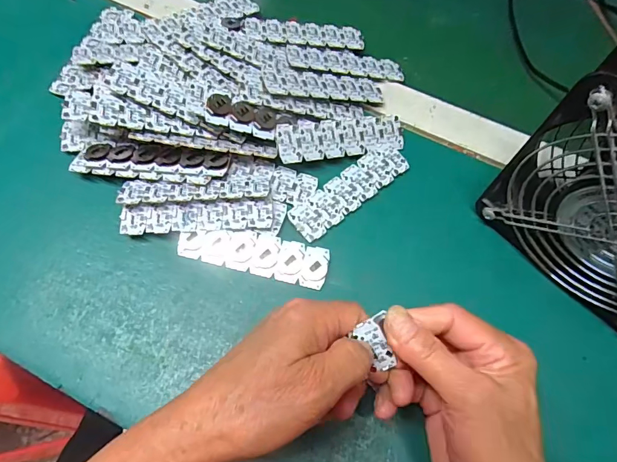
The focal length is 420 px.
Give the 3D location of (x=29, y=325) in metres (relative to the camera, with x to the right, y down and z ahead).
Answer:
(-0.183, 0.062, 0.273)

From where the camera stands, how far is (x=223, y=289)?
29.1 cm

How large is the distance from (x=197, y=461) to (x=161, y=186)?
195 mm

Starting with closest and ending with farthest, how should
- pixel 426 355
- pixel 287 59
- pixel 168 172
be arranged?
pixel 426 355 → pixel 168 172 → pixel 287 59

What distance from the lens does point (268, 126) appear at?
1.041 ft

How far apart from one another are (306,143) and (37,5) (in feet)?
0.983

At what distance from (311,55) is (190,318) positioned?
24.1cm

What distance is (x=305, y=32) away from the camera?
37.7 cm

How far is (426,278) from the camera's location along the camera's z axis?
1.024 feet

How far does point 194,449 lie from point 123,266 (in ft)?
0.518

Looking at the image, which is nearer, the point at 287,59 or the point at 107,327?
the point at 107,327

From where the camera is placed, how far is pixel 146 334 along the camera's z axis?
10.84 inches

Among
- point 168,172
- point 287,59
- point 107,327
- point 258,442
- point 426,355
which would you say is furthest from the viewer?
point 287,59

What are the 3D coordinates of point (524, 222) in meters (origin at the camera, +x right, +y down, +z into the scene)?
(0.150, -0.006, 0.290)

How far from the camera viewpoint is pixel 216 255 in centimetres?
29.7

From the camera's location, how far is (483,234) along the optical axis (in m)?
0.317

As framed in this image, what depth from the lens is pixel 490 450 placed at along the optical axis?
0.611ft

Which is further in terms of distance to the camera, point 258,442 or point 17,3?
point 17,3

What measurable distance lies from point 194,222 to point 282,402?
0.159m

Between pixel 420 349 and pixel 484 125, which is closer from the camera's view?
pixel 420 349

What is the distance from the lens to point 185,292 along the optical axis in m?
0.288

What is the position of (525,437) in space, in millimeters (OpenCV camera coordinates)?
(99, 94, 191)

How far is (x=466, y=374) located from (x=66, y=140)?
1.069 ft
